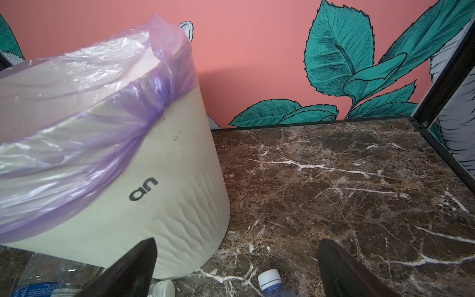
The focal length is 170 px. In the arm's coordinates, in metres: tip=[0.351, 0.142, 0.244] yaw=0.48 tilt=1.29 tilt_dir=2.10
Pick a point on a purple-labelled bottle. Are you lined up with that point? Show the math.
Purple-labelled bottle: pixel (269, 278)
Going straight down, the gripper lands: below the image
Error right in the image ≈ 0.014 m
Error up in the image ≈ 0.025 m
Image right, in the arm's axes = (cos(yaw), sin(yaw)) = (cos(0.48), sin(0.48)) = (0.887, 0.462)
Image up, in the arm's axes = (-sin(yaw), cos(yaw)) = (-0.462, 0.887)
Move = error right × image right + error up × image up = 0.014 × (0.887, 0.462) + 0.025 × (-0.462, 0.887) = (0.001, 0.029) m
Target = tip + move = (0.351, 0.142) + (0.001, 0.029) = (0.352, 0.171) m
Distance to move = √(0.001² + 0.029²) = 0.029 m
Lined up (within 0.02 m)? 0.029 ≥ 0.02, so no
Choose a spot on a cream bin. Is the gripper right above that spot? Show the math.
Cream bin: pixel (154, 205)
Going straight down, the gripper lands: below the image
Error right in the image ≈ -0.077 m
Error up in the image ≈ 0.047 m
Image right, in the arm's axes = (cos(yaw), sin(yaw)) = (cos(0.48), sin(0.48)) = (0.887, 0.462)
Image up, in the arm's axes = (-sin(yaw), cos(yaw)) = (-0.462, 0.887)
Move = error right × image right + error up × image up = -0.077 × (0.887, 0.462) + 0.047 × (-0.462, 0.887) = (-0.090, 0.006) m
Target = tip + move = (0.351, 0.142) + (-0.090, 0.006) = (0.261, 0.148) m
Distance to move = √((-0.090)² + 0.006²) = 0.090 m
Lined up (within 0.02 m)? 0.090 ≥ 0.02, so no
